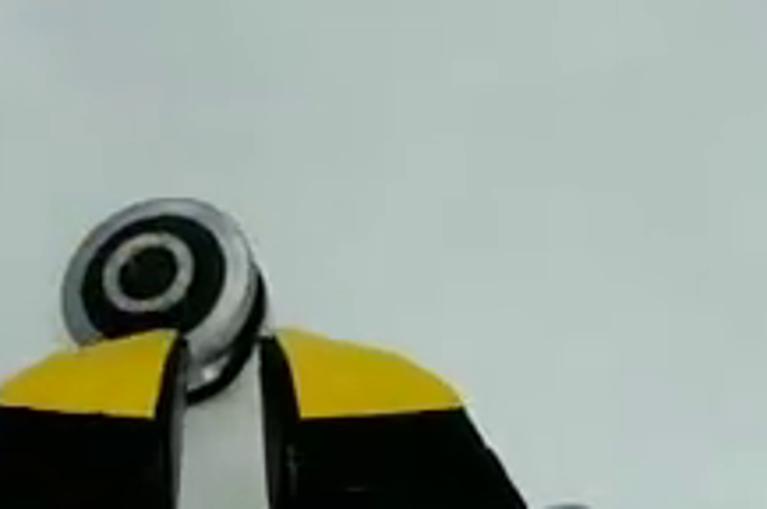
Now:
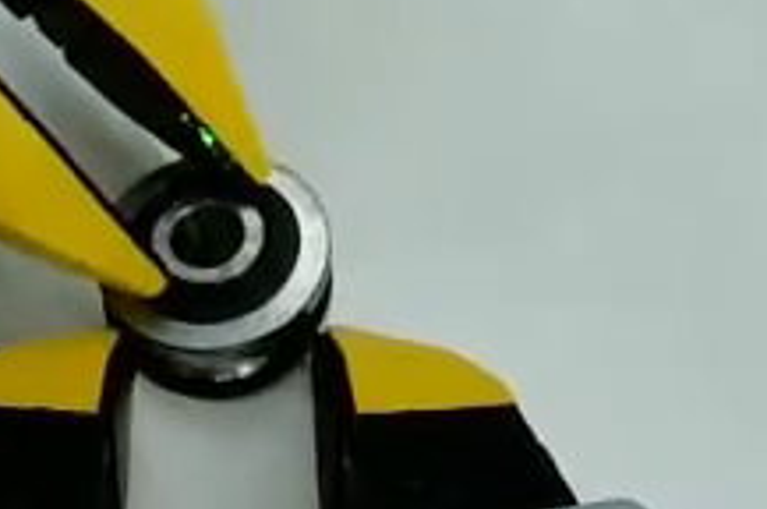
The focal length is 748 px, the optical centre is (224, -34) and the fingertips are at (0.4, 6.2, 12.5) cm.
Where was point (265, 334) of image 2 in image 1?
[219, 343]
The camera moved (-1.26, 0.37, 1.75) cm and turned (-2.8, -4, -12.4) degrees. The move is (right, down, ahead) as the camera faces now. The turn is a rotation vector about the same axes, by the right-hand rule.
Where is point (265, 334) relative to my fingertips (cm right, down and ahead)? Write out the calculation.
Match in image 1: (219, 343)
Lens distortion: too large to triangulate
Depth by eye ≈ 11.0 cm
Right of the camera ≈ 0.7 cm
Down from the camera ≈ 5.9 cm
From the fingertips = (right, down, depth) − fingertips = (0.7, 5.9, 11.0) − (0.4, 6.2, 12.5) = (0.3, -0.3, -1.5) cm
Would the fingertips close on that exact spot? yes
